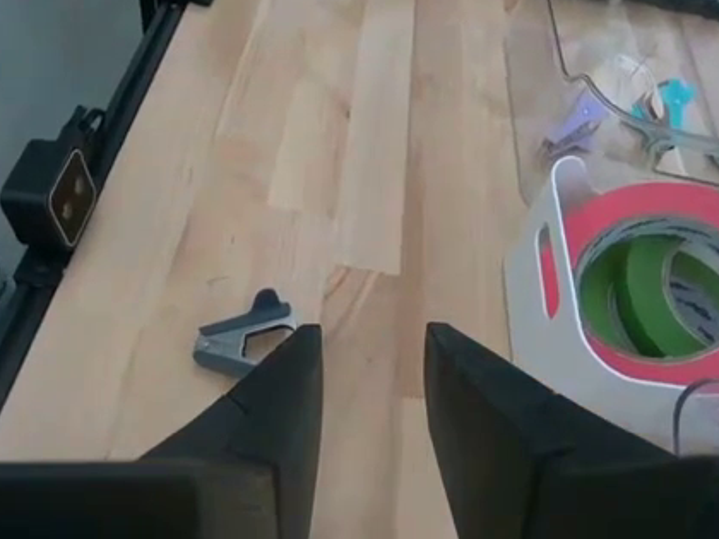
What's the straight-line gap from fingertip to the grey stapler remover?
19.7 cm.
